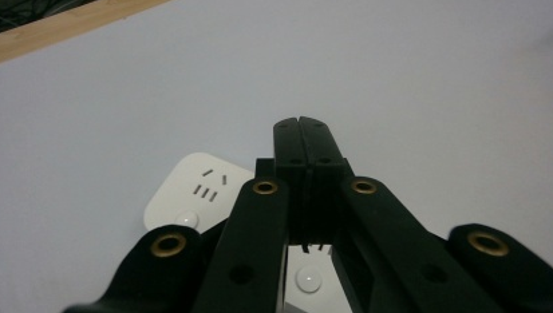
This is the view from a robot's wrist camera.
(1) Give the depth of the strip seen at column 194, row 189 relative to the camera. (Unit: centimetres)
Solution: The z-distance from the camera to the strip seen at column 194, row 189 is 20.2 centimetres.
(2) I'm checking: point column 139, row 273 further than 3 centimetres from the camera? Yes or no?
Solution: yes
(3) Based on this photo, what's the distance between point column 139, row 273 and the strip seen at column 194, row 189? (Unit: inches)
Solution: The direct distance between point column 139, row 273 and the strip seen at column 194, row 189 works out to 6.0 inches.
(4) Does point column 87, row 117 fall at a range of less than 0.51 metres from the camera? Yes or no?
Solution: yes
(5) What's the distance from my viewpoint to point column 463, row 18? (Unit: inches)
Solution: From the viewpoint of this photo, point column 463, row 18 is 14.3 inches away.
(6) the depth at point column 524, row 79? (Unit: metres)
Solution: Seen from the camera, point column 524, row 79 lies at a depth of 0.302 metres.
